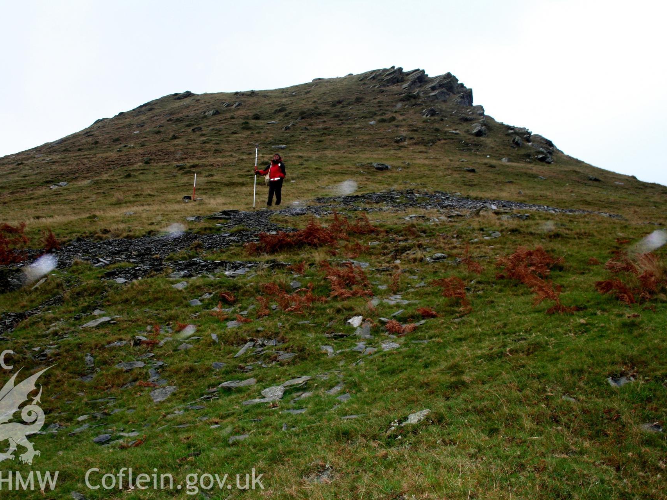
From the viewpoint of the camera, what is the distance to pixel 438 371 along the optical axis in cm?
905

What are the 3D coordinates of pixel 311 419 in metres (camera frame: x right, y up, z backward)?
(-0.44, -3.31, -8.19)

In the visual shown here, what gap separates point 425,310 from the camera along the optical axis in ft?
40.9

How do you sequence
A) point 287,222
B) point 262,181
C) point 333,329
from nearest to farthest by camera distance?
point 333,329 → point 287,222 → point 262,181

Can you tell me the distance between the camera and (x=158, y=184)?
4594 centimetres

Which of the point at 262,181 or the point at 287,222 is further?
the point at 262,181

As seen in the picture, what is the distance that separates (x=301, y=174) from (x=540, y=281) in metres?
36.6

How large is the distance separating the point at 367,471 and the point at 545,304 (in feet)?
24.9

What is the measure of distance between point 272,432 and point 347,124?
7615 cm

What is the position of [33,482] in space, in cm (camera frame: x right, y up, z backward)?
(-528, -409, -718)

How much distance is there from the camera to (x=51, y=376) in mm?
11068

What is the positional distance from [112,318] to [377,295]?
9.12m

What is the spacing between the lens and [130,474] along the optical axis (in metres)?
7.12

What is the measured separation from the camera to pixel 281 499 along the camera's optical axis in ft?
19.0

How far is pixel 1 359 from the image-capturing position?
11.7 m

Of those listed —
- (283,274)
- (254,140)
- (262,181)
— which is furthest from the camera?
(254,140)

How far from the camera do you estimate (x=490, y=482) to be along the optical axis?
17.6 ft

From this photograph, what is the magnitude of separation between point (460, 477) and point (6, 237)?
1139 inches

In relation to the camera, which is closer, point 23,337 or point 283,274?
point 23,337

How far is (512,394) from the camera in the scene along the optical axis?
24.6ft

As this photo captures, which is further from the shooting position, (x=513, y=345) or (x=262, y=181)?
(x=262, y=181)

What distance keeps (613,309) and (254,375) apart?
8.92 meters

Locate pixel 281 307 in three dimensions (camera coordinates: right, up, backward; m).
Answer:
(-1.78, -1.96, -14.27)
